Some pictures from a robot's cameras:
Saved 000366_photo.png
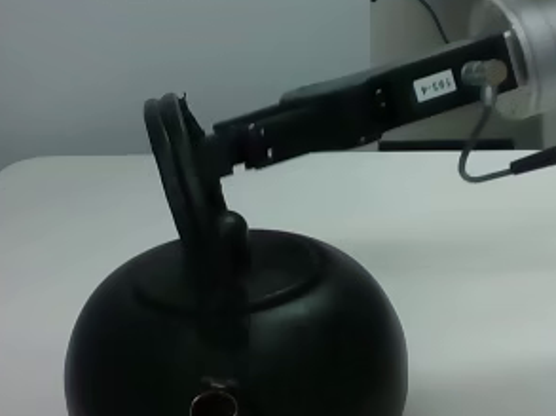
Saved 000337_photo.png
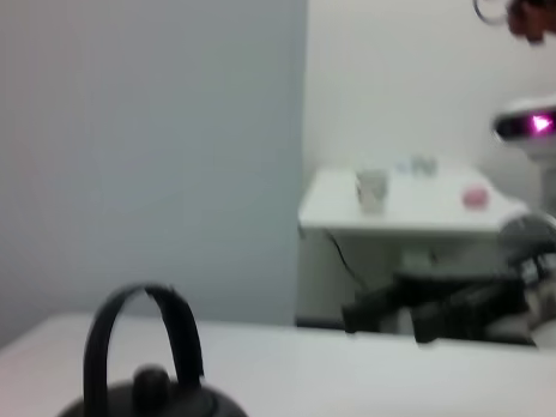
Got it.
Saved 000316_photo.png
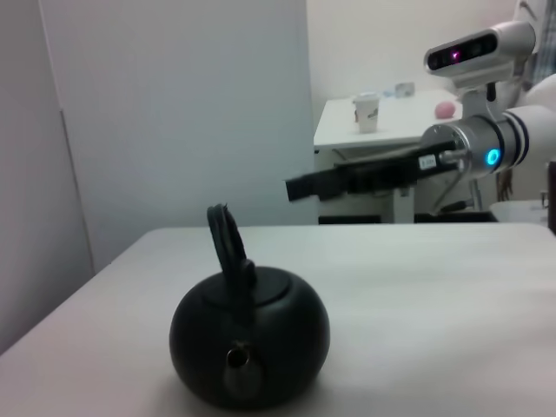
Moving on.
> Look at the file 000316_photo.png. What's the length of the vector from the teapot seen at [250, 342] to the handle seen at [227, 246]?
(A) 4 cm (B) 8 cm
(B) 8 cm
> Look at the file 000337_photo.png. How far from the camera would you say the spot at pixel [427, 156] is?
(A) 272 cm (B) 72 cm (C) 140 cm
(A) 272 cm
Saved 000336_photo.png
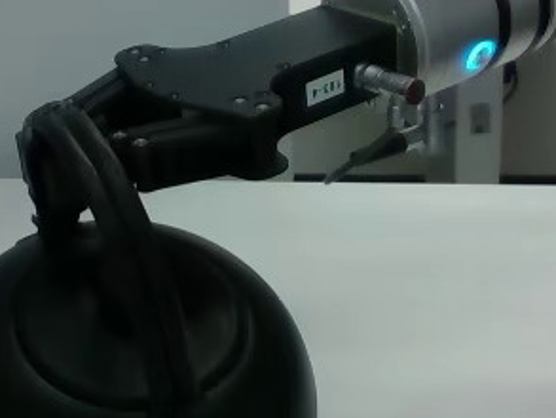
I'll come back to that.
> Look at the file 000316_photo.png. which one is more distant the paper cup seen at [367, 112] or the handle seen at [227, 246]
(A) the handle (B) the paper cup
(B) the paper cup
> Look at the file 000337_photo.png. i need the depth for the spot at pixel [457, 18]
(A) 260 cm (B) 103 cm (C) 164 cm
(A) 260 cm
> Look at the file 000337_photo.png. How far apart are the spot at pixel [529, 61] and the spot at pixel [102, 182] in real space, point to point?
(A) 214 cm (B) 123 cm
(A) 214 cm
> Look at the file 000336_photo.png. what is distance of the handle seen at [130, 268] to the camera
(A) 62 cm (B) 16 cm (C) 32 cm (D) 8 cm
(C) 32 cm
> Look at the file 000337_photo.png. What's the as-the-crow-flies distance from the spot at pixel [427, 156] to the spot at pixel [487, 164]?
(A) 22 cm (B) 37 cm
(A) 22 cm
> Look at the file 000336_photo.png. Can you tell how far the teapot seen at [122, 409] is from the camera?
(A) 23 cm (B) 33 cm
(B) 33 cm
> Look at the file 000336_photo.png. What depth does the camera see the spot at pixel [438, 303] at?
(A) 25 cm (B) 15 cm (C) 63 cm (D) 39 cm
(C) 63 cm
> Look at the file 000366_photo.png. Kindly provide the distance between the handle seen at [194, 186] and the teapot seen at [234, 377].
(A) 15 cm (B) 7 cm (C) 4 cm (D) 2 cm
(B) 7 cm
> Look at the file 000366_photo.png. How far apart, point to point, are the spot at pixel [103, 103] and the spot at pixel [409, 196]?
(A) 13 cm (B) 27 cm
(B) 27 cm
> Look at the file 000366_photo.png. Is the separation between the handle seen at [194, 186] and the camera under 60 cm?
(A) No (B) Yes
(B) Yes
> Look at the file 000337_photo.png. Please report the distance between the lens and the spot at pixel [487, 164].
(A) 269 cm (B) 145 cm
(A) 269 cm
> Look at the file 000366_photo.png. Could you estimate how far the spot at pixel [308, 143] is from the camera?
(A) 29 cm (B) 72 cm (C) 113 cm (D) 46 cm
(D) 46 cm
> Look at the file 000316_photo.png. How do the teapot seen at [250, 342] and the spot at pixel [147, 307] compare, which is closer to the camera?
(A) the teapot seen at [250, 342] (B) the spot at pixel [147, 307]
(A) the teapot seen at [250, 342]
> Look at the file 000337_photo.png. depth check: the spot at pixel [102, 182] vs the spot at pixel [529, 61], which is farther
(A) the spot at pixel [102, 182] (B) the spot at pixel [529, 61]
(B) the spot at pixel [529, 61]
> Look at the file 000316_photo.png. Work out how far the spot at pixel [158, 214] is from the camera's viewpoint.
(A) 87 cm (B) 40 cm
(A) 87 cm
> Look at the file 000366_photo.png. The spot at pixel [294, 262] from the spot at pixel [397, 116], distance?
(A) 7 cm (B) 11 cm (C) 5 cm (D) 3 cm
(A) 7 cm
